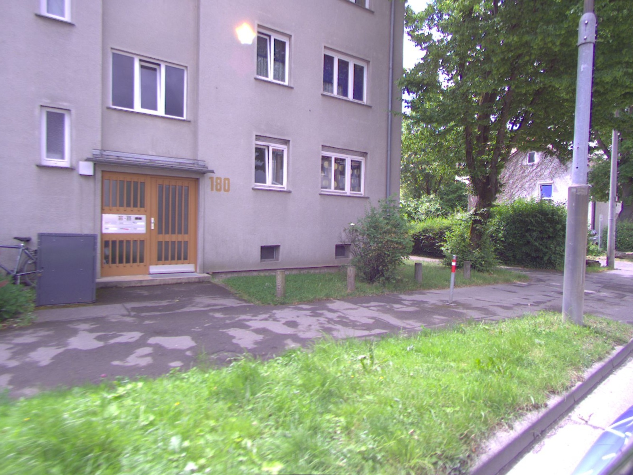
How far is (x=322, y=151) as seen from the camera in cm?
1078

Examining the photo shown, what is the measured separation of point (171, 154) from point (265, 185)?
2334 mm

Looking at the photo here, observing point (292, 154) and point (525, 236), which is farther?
point (525, 236)

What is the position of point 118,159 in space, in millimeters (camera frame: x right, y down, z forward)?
(-3815, -1446, 7425)

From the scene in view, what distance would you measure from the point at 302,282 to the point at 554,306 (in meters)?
4.62

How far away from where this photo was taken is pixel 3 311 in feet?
16.1

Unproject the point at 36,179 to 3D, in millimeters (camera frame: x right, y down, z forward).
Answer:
(-5070, -1001, 6929)

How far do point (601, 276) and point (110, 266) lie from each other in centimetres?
1615

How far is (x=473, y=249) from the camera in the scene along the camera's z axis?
479 inches

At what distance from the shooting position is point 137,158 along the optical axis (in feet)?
25.3

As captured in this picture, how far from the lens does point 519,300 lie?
310 inches

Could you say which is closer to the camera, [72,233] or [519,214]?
[72,233]

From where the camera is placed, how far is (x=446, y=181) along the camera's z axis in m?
42.9

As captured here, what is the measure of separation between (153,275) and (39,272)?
2.34 metres

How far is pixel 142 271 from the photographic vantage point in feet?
26.6

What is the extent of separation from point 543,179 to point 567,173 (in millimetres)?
1755

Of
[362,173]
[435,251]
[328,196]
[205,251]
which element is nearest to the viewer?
[205,251]

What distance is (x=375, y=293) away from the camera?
7.82 metres

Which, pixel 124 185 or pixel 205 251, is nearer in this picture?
pixel 205 251

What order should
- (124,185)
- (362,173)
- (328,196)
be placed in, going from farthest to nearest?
(362,173)
(328,196)
(124,185)

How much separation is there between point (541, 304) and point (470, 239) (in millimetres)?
5006

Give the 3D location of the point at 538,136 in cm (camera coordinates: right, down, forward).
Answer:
(780, -344, 1409)

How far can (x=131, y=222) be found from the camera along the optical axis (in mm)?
8127
